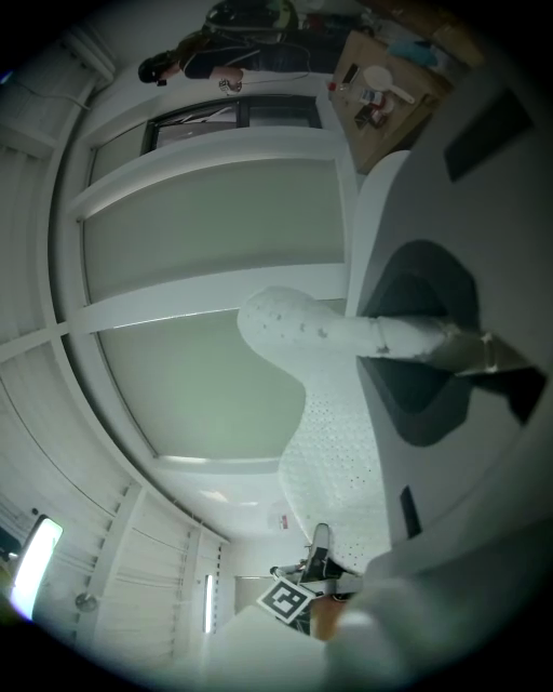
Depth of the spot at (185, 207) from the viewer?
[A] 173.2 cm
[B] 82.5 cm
B
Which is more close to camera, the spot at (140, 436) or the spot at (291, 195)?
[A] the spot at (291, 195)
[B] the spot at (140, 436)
A
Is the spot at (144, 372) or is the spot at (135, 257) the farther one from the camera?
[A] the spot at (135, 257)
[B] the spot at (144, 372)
B
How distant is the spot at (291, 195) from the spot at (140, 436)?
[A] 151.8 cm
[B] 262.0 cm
B
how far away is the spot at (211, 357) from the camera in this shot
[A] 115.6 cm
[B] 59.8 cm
A
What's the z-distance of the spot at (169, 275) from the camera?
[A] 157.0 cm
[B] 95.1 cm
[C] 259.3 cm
B
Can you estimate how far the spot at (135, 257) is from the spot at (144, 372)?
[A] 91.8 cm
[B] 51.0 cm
A
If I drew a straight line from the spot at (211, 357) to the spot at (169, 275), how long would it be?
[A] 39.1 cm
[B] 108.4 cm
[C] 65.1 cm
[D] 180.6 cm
C
